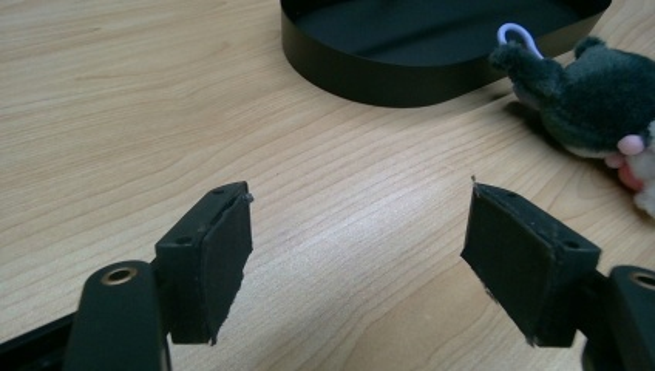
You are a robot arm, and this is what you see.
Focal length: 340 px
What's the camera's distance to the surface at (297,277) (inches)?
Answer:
5.5 inches
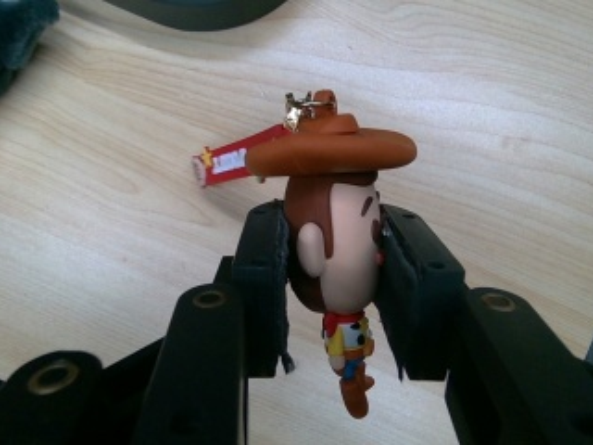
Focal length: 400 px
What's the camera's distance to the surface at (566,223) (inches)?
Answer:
9.0 inches
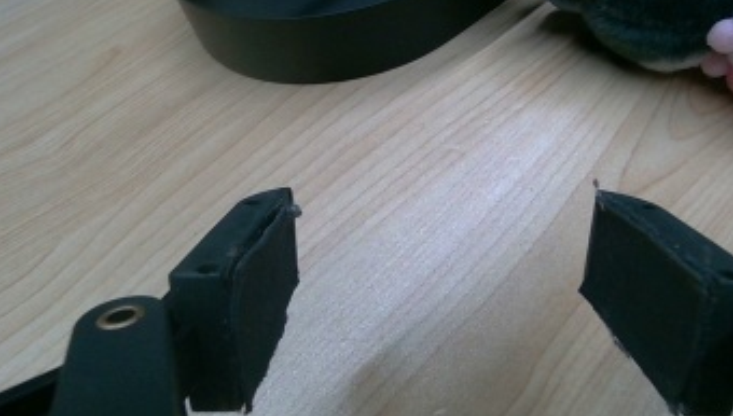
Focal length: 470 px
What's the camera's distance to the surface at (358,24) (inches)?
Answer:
6.8 inches
